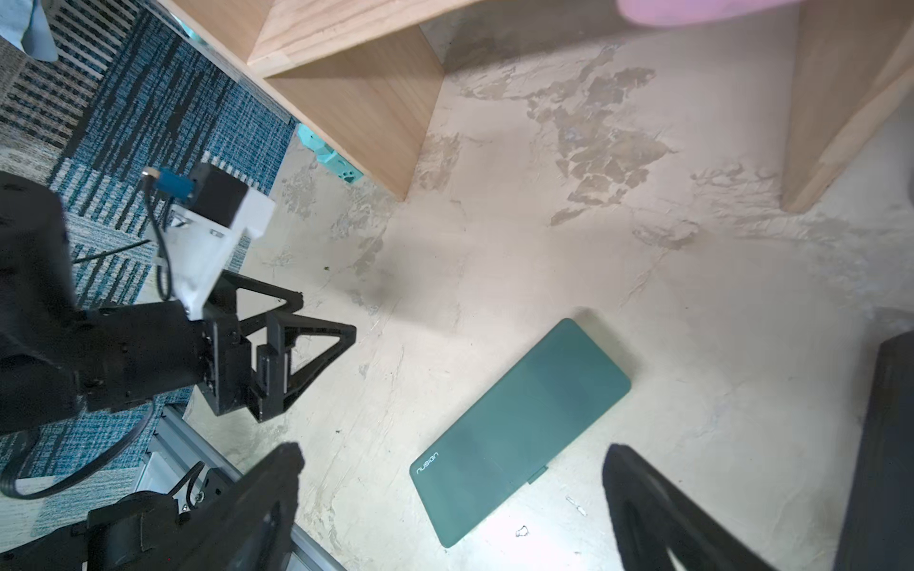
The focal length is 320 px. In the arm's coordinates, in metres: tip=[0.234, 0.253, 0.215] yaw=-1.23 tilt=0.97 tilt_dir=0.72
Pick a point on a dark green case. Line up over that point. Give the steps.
Dark green case: at (563, 385)
Going straight down, the gripper lands at: (568, 446)
Offset right in the picture ≈ 0.002 m
Offset up in the picture ≈ 0.042 m
Picture right, in the arm's axes = (cos(yaw), sin(yaw)) = (cos(-1.23), sin(-1.23)) = (0.334, -0.942)
Picture up, in the arm's axes = (-sin(yaw), cos(yaw)) = (0.942, 0.334)
Move = offset right × picture right + offset up × picture up = 0.002 × (0.334, -0.942) + 0.042 × (0.942, 0.334) = (0.040, 0.012) m
Target = tip + move = (0.234, 0.253) + (0.040, 0.012) = (0.274, 0.265) m
Distance to move = √(0.040² + 0.012²) = 0.042 m
Lined up already (within 0.02 m)? 0.042 ≥ 0.02, so no
